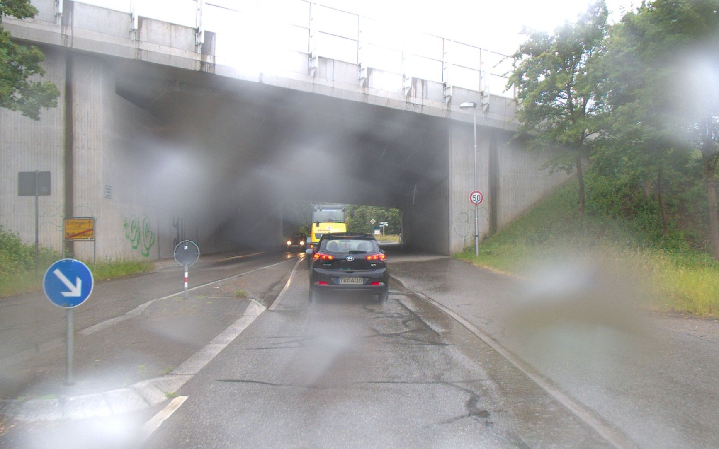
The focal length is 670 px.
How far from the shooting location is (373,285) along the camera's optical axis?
13.5 metres

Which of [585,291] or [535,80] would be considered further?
[535,80]

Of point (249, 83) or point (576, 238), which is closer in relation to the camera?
point (249, 83)

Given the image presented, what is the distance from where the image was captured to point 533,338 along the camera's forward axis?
9367mm

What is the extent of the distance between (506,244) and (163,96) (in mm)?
15765

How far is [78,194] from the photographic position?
24.4 meters

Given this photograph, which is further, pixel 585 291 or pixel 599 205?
pixel 599 205

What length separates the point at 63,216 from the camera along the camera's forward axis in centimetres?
2416

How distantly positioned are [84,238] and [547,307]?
1471cm

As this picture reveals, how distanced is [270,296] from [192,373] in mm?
8459

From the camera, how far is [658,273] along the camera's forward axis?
1504 cm

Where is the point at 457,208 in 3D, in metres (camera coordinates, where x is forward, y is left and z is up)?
(34.27, -5.02, 0.77)

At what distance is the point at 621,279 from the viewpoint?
52.0ft

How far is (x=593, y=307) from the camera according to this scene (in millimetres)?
12574

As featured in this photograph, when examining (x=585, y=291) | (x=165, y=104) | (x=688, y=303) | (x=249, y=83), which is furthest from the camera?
(x=165, y=104)

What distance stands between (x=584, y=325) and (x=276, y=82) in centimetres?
2032

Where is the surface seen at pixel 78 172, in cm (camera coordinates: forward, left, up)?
(2447, 1020, 179)

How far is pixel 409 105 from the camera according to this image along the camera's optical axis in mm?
31757

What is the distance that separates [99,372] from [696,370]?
6.02 meters

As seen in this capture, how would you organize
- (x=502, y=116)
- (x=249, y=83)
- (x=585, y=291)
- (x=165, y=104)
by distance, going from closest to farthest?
1. (x=585, y=291)
2. (x=249, y=83)
3. (x=165, y=104)
4. (x=502, y=116)

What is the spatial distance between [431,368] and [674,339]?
387 centimetres

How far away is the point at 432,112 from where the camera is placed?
107 feet

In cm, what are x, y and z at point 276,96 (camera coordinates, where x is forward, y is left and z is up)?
(2984, 368, 544)
